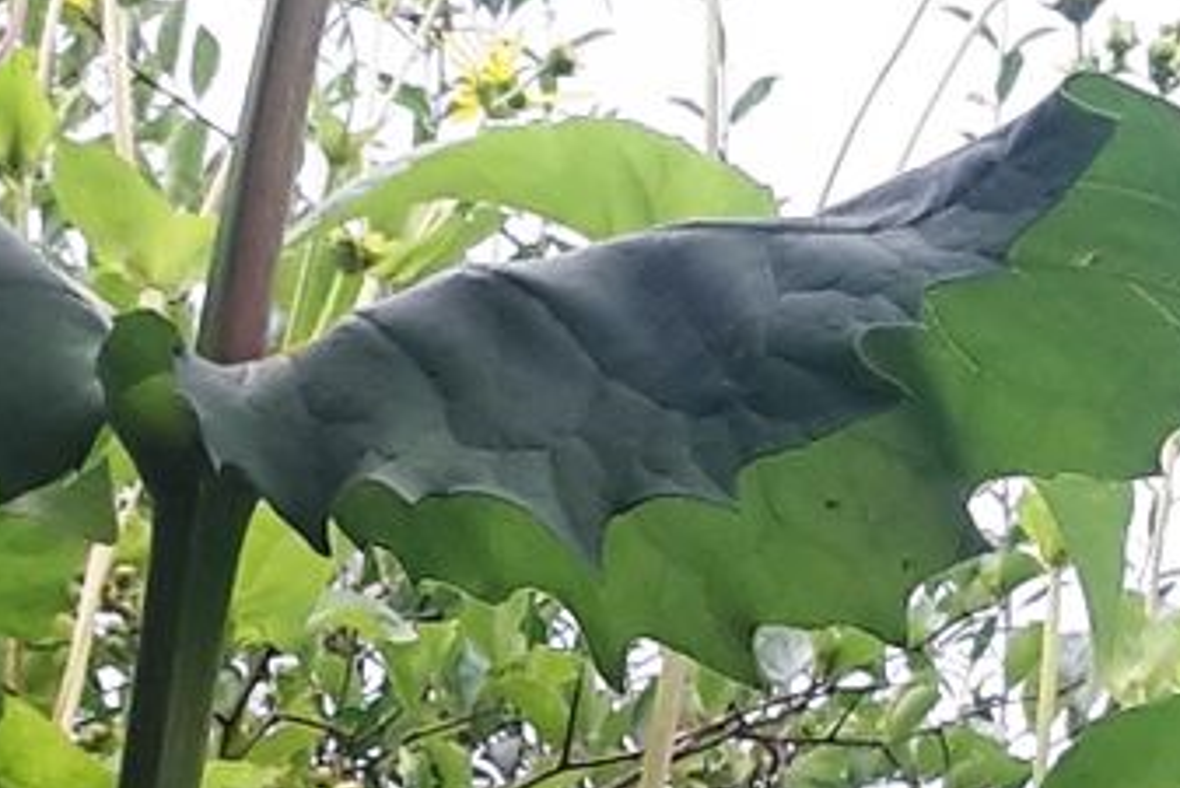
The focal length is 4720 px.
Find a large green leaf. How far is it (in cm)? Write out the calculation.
Position in the image: (649, 404)
Edges: (264, 495), (1104, 152)
Apparent span = √((1104 − 264)² + (495 − 152)²) = 907 px
True span ≈ 10.0 cm
Distance = focal length × true span / apparent span = 4720 × 10.0 / 907 = 52.0 cm
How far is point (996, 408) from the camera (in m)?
0.57
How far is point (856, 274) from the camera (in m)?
0.52
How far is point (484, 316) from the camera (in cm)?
52.5
